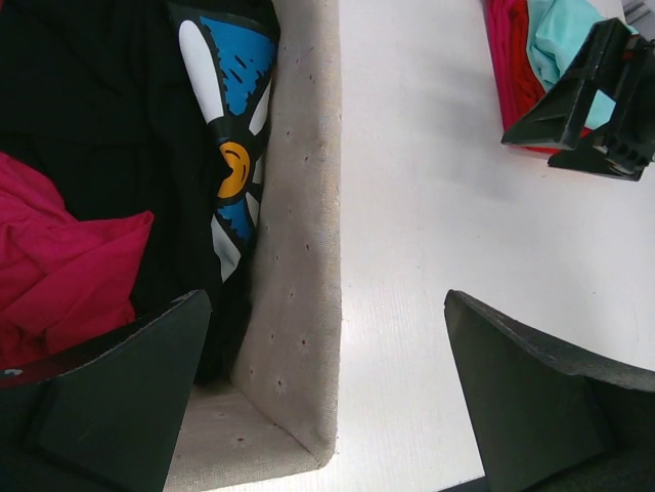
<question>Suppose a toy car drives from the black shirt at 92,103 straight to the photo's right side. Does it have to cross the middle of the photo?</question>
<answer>yes</answer>
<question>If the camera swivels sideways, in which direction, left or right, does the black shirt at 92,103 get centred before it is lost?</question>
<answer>left</answer>
